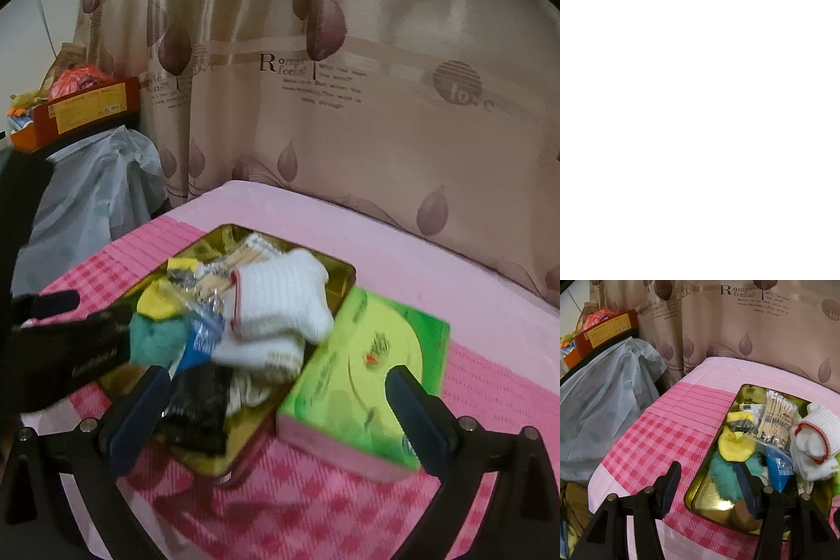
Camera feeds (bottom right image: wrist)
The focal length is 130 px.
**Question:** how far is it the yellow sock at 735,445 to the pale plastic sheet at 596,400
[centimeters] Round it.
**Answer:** Roughly 65 centimeters in a straight line.

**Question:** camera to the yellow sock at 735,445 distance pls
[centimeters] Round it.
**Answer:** The depth is 16 centimeters.

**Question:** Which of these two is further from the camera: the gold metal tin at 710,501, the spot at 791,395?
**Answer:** Farther: the spot at 791,395

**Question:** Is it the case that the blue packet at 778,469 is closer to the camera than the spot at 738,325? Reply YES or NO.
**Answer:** YES

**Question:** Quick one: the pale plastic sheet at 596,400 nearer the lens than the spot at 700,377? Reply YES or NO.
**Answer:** NO

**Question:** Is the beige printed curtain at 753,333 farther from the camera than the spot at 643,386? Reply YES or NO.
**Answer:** NO

